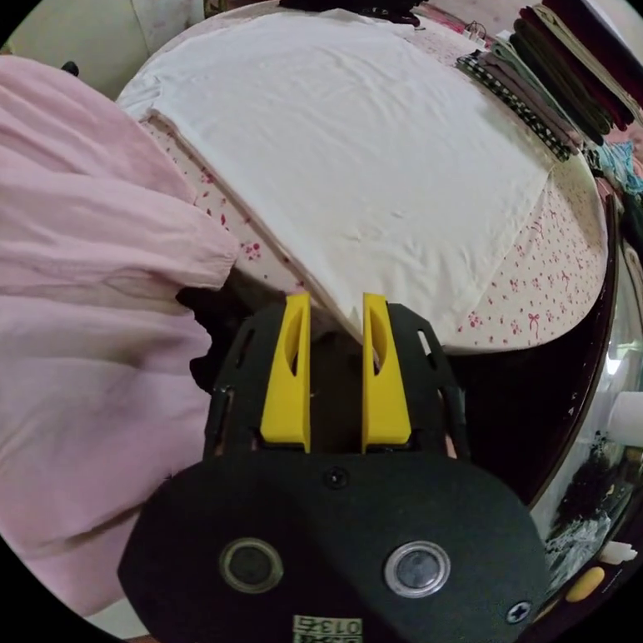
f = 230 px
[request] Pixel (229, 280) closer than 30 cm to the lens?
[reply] yes
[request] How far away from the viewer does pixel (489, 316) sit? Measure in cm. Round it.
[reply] Somewhere near 19 cm.
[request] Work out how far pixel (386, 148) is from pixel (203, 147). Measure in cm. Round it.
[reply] Best guess: 19 cm.
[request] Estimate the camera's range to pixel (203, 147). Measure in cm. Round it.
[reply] 18 cm from the camera.
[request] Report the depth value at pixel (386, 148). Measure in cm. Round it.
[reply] Roughly 19 cm from the viewpoint.
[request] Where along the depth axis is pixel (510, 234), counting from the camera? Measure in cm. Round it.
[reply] 20 cm from the camera.
